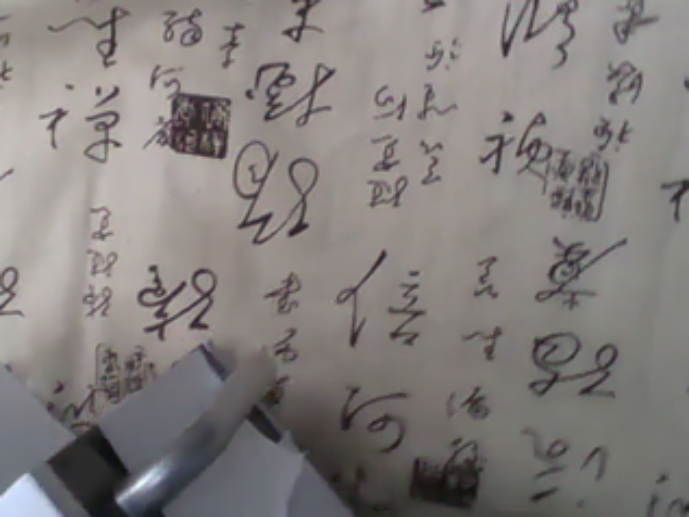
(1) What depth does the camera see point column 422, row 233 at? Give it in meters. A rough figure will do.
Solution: 0.49 meters.
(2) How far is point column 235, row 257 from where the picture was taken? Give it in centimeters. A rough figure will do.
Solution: 49 centimeters.
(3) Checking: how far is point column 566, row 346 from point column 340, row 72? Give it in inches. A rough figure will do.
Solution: 7 inches.
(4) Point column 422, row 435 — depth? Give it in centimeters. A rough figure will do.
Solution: 49 centimeters.
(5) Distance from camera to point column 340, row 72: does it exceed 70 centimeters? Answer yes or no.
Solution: No.
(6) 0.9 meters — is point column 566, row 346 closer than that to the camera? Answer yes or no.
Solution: Yes.
